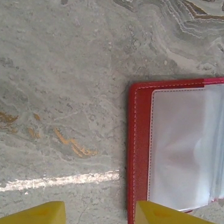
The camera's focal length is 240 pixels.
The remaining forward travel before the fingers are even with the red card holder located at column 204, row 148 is 3.3 inches.
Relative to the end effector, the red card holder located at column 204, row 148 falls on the right.
